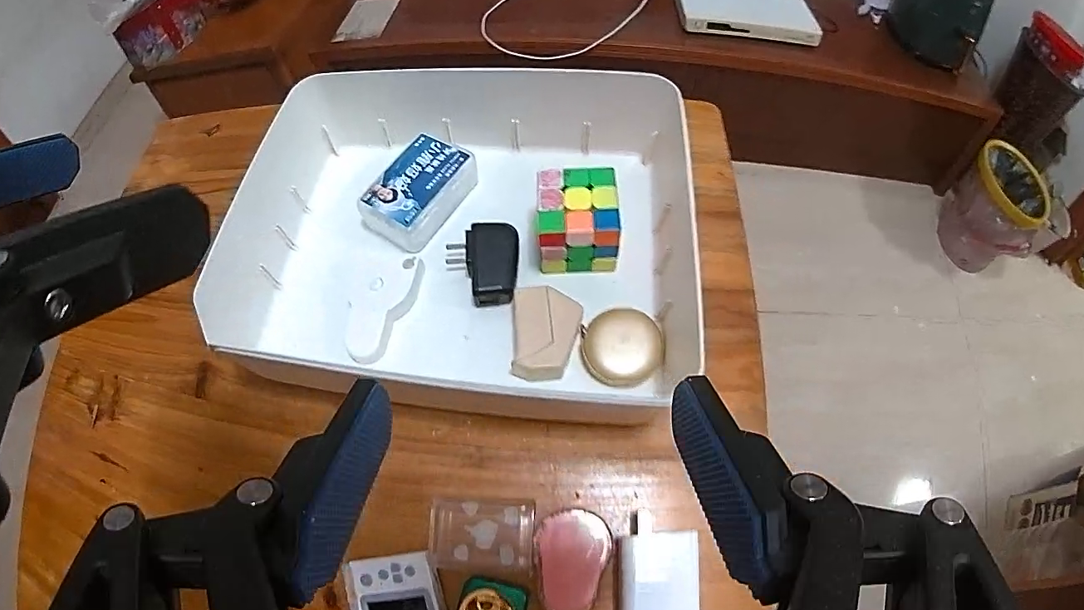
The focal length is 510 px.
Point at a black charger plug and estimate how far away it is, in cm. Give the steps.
Position in the image: (491, 248)
Opposite edges: (482, 222), (482, 306)
Size in pixels = 306 - 222 = 84 px
True size ≈ 6.0 cm
Distance from the camera = focal length · true size / size in pixels = 510 · 6.0 / 84 = 36.4 cm
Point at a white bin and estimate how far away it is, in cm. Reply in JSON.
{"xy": [269, 301], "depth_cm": 35.3}
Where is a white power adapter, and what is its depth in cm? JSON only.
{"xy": [657, 563], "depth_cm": 23.7}
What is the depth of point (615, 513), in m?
0.28
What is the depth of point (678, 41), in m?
0.95
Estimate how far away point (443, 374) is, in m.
0.33
